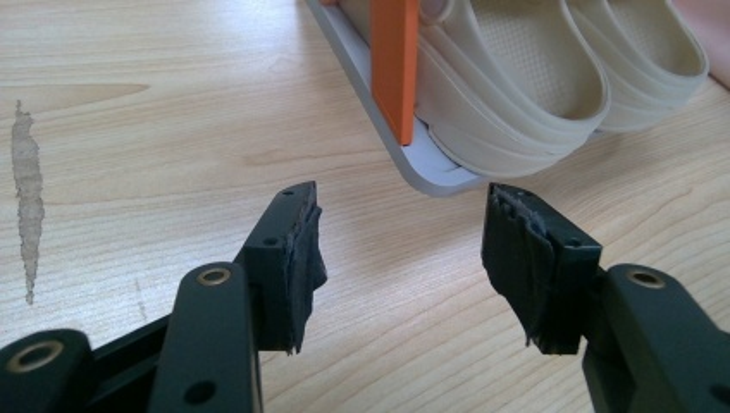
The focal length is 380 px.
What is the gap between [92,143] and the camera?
16.8 cm

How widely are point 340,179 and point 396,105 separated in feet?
0.158

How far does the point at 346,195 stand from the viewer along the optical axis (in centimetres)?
19.4

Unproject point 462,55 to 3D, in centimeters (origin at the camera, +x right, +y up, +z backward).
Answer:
(4.7, 7.2, -17.9)

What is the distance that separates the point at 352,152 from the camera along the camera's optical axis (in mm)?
206

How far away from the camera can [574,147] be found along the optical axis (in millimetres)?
187

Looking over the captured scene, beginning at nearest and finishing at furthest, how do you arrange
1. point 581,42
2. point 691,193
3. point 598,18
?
point 581,42
point 598,18
point 691,193

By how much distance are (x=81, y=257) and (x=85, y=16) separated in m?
0.133

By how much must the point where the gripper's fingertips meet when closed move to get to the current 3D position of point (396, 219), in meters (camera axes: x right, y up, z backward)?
(0.007, -0.005, -0.085)

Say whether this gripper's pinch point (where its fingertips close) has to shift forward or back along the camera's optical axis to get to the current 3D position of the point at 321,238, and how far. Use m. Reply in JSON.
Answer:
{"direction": "forward", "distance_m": 0.069}

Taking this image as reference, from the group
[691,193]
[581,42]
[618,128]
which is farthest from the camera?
[691,193]

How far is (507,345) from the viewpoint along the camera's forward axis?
0.607ft

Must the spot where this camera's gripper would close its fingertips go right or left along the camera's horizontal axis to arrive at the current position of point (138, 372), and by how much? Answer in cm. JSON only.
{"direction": "left", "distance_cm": 4.8}

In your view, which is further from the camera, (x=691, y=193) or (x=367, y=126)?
(x=691, y=193)

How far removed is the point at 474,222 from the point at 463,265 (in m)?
0.027

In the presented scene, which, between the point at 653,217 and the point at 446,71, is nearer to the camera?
the point at 446,71

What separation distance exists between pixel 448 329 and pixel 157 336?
0.463ft

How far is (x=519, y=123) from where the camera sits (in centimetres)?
17.3

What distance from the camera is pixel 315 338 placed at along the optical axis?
0.161 metres

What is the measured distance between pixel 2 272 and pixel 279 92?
0.143 m

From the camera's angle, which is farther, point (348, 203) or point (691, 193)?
point (691, 193)

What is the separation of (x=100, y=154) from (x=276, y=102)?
87mm

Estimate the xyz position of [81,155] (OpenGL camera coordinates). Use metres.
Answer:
(-0.126, 0.023, -0.164)

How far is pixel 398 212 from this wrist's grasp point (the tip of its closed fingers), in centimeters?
8.7

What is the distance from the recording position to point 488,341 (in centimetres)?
18.3

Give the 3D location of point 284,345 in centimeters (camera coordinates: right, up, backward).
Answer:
(-1.7, -3.0, -8.0)

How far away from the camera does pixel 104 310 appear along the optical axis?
143 mm
